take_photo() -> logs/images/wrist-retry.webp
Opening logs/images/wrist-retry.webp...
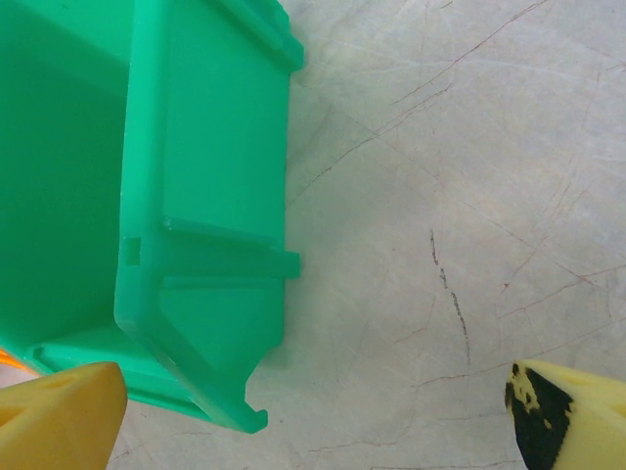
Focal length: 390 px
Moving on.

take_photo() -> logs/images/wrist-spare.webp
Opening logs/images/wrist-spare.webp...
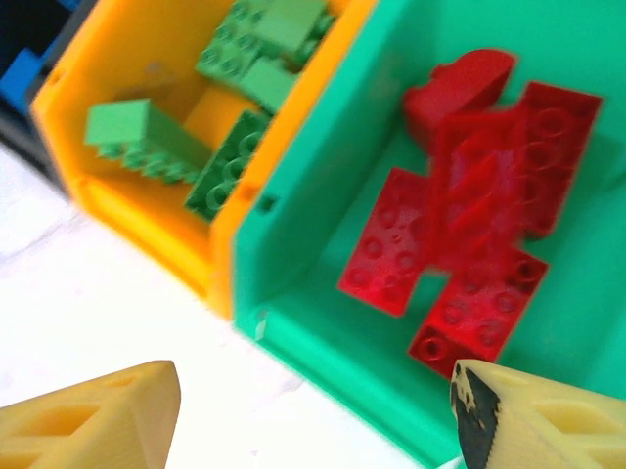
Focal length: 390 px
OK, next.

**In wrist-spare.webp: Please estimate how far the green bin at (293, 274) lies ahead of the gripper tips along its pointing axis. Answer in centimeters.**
about 8.7 cm

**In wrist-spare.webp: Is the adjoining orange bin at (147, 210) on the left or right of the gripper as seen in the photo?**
left

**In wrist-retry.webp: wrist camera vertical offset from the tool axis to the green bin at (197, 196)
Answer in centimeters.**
up: 3.4 cm

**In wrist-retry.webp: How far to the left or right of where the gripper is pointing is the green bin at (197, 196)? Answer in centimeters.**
left: 3.3 cm

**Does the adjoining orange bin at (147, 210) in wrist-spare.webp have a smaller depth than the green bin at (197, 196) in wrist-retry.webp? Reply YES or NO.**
NO

